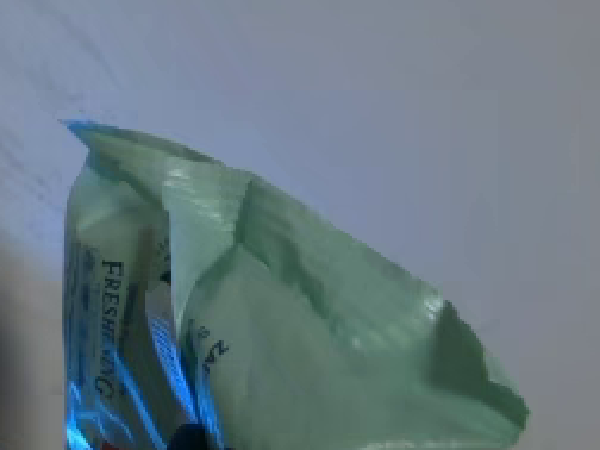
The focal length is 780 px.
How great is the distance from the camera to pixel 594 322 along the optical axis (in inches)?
10.64

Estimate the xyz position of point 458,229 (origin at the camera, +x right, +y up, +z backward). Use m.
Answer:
(0.049, -0.001, -0.245)

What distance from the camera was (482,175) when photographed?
236 mm

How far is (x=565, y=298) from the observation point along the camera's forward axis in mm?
263

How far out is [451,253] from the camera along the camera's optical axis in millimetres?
249

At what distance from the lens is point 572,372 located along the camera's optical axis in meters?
0.281

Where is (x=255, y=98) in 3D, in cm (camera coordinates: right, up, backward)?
(-1.3, 3.5, -21.6)

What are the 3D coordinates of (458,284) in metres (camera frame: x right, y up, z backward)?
(0.051, -0.019, -0.256)

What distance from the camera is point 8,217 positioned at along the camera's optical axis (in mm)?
226

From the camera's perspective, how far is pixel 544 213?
245 mm

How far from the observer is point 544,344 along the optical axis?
0.896 feet

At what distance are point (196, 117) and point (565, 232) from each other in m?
0.122

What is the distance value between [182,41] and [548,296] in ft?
0.480

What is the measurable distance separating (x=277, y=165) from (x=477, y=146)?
59 millimetres

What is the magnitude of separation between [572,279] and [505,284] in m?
0.022

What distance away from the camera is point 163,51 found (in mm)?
207
